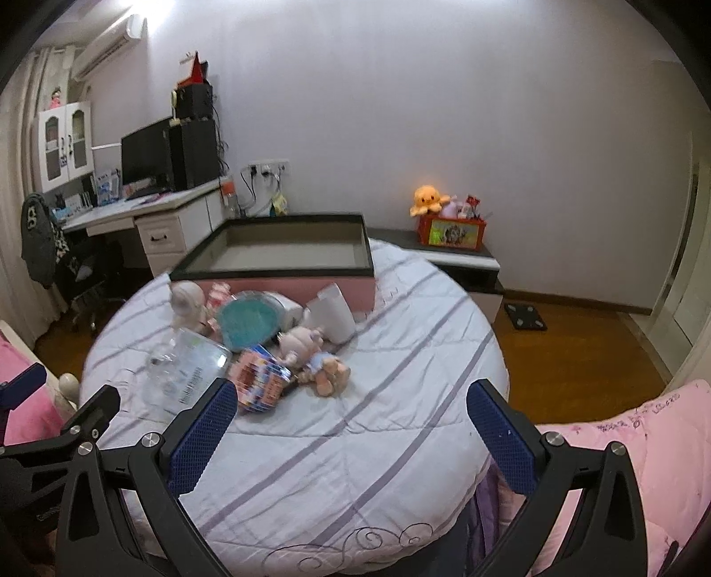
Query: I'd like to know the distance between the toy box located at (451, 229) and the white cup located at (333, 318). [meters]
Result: Roughly 1.183m.
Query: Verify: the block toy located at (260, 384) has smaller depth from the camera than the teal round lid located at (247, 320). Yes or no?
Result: Yes
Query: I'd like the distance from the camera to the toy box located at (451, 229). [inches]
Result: The depth is 49.9in.
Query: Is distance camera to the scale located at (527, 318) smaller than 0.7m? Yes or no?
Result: No
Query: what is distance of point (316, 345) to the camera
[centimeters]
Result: 26.5cm from the camera.
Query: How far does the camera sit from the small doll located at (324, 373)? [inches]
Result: Somewhere near 9.6in.
